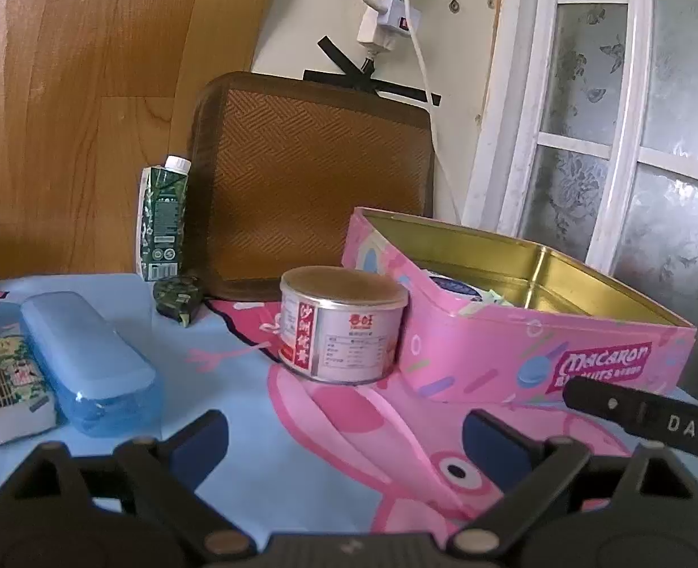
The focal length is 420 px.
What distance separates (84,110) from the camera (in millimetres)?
364

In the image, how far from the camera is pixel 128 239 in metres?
0.440

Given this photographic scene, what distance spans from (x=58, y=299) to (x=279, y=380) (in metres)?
0.150

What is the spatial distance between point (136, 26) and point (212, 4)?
8.7 centimetres

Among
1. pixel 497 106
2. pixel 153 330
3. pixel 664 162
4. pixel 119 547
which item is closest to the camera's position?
pixel 119 547

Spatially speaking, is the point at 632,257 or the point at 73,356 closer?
the point at 73,356

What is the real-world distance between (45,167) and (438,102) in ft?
1.807

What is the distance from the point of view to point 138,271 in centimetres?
40.6

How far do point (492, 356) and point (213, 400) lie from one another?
0.543 ft

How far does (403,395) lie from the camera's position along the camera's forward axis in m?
0.250

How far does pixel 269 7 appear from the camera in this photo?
0.430 metres

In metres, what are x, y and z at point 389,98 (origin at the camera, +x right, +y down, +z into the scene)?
(0.056, -0.265, 0.559)

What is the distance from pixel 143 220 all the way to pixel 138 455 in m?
0.361

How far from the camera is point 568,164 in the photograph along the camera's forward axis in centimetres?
57.8

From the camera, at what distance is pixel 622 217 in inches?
18.34

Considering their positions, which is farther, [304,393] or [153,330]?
[153,330]

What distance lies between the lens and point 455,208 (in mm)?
694

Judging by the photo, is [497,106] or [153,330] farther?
[497,106]

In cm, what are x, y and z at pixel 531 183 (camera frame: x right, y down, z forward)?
(30.3, -17.2, 64.4)

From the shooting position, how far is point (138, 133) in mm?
410

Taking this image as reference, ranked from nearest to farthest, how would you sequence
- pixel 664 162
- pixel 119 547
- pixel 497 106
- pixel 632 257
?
1. pixel 119 547
2. pixel 664 162
3. pixel 632 257
4. pixel 497 106

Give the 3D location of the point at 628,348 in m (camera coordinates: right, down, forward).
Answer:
(0.214, 0.045, 0.269)

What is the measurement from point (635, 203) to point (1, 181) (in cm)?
76.8
